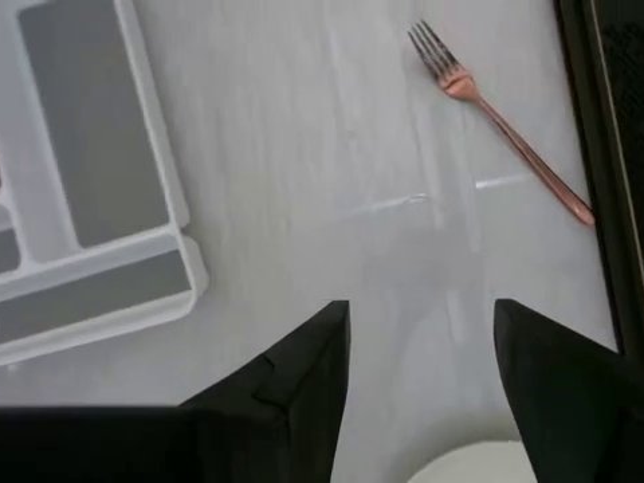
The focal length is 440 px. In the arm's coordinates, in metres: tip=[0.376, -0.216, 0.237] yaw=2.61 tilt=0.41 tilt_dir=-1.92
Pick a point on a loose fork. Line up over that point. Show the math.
Loose fork: pixel (495, 124)
Going straight down, the gripper lands at: (417, 281)
Error right in the image: about 0.062 m
Error up in the image: about 0.123 m
Image right, in the arm's axes = (cos(yaw), sin(yaw)) = (cos(2.61), sin(2.61)) = (-0.862, 0.507)
Image up, in the arm's axes = (-sin(yaw), cos(yaw)) = (-0.507, -0.862)
Move = error right * image right + error up * image up = 0.062 * (-0.862, 0.507) + 0.123 * (-0.507, -0.862) = (-0.116, -0.075) m
New position = tip + move = (0.376, -0.216) + (-0.116, -0.075) = (0.260, -0.291) m
Distance to move = sqrt((-0.116)^2 + (-0.075)^2) = 0.138 m
Lined up to begin with (within 0.02 m)? 0.138 >= 0.02, so no
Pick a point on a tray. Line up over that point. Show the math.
Tray: pixel (98, 230)
Going straight down, the gripper lands at: (417, 281)
Error right in the image: about -0.265 m
Error up in the image: about 0.041 m
Image right, in the arm's axes = (cos(yaw), sin(yaw)) = (cos(2.61), sin(2.61)) = (-0.862, 0.507)
Image up, in the arm's axes = (-sin(yaw), cos(yaw)) = (-0.507, -0.862)
Move = error right * image right + error up * image up = -0.265 * (-0.862, 0.507) + 0.041 * (-0.507, -0.862) = (0.208, -0.170) m
New position = tip + move = (0.376, -0.216) + (0.208, -0.170) = (0.584, -0.386) m
Distance to move = sqrt(0.208^2 + (-0.170)^2) = 0.269 m
Lined up to begin with (within 0.02 m)? 0.269 >= 0.02, so no
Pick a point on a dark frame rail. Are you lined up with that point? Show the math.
Dark frame rail: pixel (628, 201)
Going straight down, the gripper lands at: (417, 281)
Error right in the image: about 0.157 m
Error up in the image: about 0.060 m
Image right, in the arm's axes = (cos(yaw), sin(yaw)) = (cos(2.61), sin(2.61)) = (-0.862, 0.507)
Image up, in the arm's axes = (-sin(yaw), cos(yaw)) = (-0.507, -0.862)
Move = error right * image right + error up * image up = 0.157 * (-0.862, 0.507) + 0.060 * (-0.507, -0.862) = (-0.166, 0.028) m
New position = tip + move = (0.376, -0.216) + (-0.166, 0.028) = (0.210, -0.188) m
Distance to move = sqrt((-0.166)^2 + 0.028^2) = 0.168 m
Lined up (within 0.02 m)? 0.168 >= 0.02, so no
